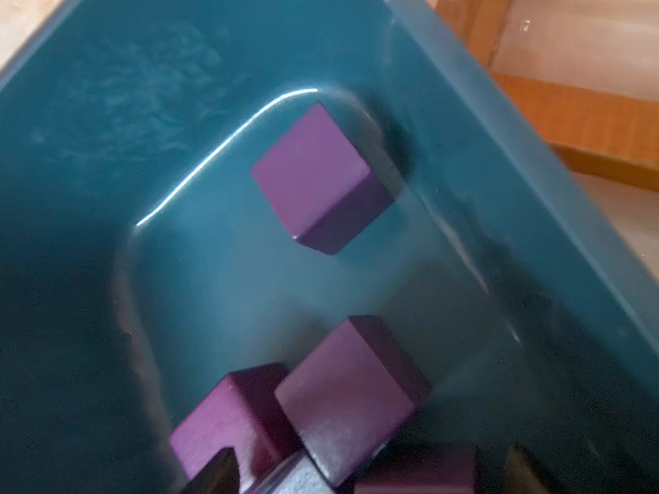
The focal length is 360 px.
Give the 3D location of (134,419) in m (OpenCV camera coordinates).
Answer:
(-0.074, 0.063, 0.147)

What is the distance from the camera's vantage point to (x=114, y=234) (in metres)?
0.168

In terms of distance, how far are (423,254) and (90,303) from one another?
0.137 metres

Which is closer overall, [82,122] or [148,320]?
[82,122]

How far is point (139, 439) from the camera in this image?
0.145 m

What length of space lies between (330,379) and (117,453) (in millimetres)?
94

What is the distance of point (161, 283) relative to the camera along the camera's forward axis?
0.163 m

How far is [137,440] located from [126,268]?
67mm

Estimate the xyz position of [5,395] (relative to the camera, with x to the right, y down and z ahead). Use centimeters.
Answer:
(-10.0, 4.3, 12.3)

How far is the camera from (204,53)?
132 millimetres

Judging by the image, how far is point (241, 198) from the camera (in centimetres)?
15.4

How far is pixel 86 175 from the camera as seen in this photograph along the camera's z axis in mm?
148

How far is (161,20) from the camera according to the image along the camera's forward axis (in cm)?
12.0

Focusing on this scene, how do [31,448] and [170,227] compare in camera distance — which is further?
[170,227]

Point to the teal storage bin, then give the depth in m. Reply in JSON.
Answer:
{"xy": [14, 286], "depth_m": 0.143}

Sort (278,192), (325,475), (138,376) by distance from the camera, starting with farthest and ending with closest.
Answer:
(138,376) > (278,192) > (325,475)

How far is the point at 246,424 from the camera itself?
0.338 ft

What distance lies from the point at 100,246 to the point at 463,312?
15.2cm
